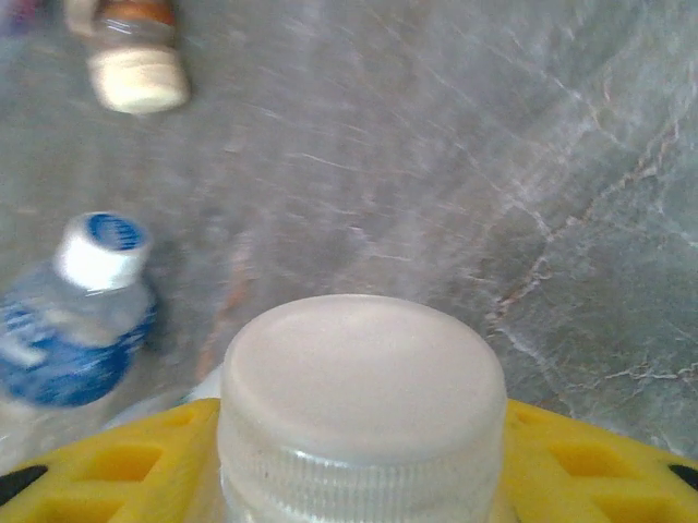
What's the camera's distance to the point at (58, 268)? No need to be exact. 188 mm
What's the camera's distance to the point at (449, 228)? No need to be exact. 142 mm
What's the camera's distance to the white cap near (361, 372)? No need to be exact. 71 mm
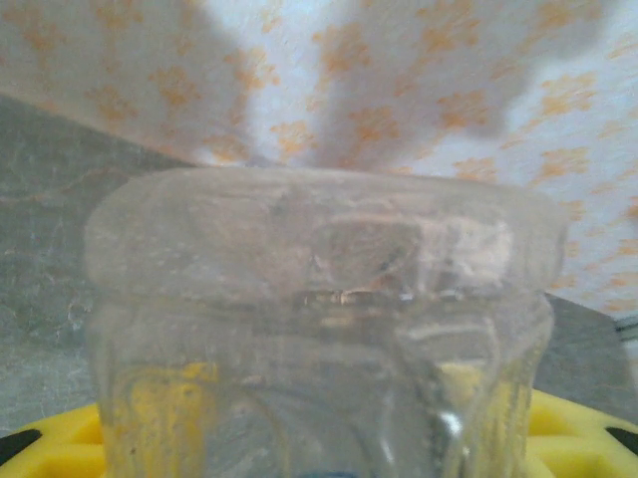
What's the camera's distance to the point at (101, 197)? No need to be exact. 440 mm
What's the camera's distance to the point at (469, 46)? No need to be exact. 352 mm
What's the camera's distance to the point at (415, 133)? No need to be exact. 440 mm
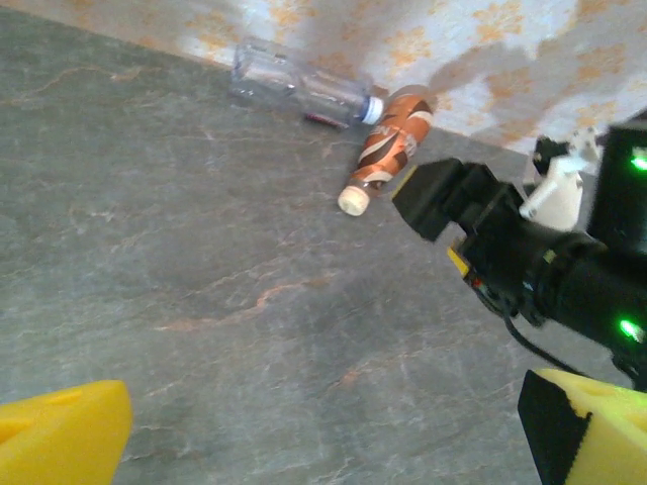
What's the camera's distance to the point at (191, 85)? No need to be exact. 452 mm
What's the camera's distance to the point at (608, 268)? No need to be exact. 216 mm
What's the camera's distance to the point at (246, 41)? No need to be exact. 448 mm
